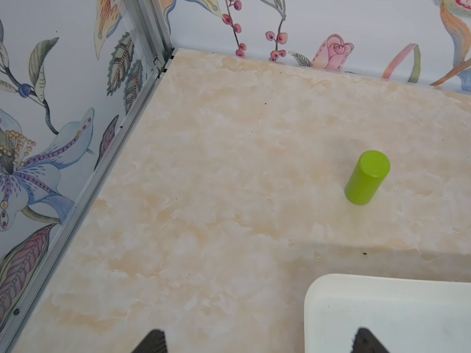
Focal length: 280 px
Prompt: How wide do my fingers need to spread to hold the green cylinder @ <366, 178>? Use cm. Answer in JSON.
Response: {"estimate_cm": 2.8}

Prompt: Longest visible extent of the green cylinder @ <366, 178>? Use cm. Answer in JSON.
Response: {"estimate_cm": 6.1}

